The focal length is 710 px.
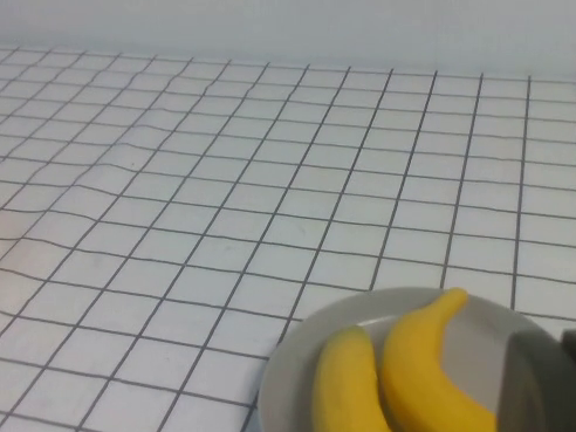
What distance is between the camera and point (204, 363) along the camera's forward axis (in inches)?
18.50

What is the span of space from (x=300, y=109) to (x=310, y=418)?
443mm

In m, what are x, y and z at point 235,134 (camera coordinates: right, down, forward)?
(-0.055, -0.087, 0.757)

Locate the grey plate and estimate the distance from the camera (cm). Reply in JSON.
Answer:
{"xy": [290, 369], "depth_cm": 45.0}

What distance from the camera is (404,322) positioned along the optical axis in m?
0.454

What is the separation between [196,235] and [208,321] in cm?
11.3

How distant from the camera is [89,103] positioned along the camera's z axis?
84.6 centimetres

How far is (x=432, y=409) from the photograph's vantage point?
374 mm

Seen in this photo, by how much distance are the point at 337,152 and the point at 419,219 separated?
0.141 metres

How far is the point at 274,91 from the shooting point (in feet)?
2.750

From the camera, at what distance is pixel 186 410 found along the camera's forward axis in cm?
43.8

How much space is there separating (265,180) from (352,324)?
0.754ft

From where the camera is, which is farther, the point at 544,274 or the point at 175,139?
the point at 175,139

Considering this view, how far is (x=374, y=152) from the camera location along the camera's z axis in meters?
0.702

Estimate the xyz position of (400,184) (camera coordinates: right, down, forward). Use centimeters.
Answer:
(10.3, -2.9, 64.8)

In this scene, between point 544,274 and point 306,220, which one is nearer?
point 544,274

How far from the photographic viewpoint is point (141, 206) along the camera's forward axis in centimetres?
64.6
